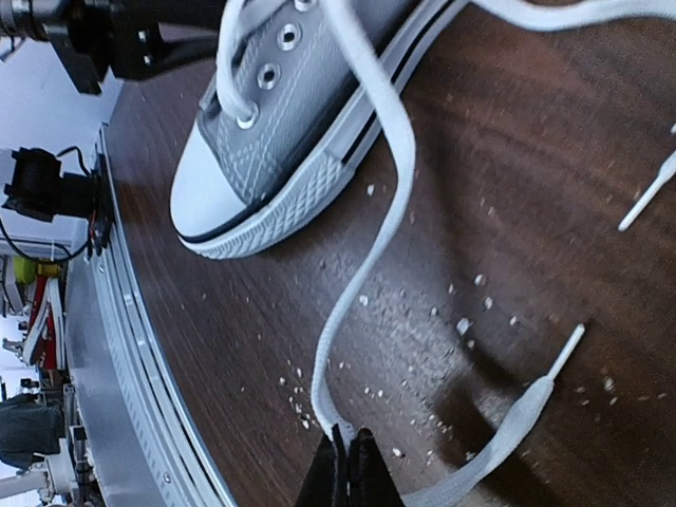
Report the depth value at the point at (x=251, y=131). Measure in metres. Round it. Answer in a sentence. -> The point at (x=251, y=131) sits about 0.12 metres away.
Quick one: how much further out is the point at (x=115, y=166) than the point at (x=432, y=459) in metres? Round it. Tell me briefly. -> By about 0.31 metres.
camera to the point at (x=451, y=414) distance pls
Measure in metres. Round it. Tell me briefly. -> Roughly 0.11 metres.
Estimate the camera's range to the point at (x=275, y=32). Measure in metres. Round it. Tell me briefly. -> Close to 0.11 metres.
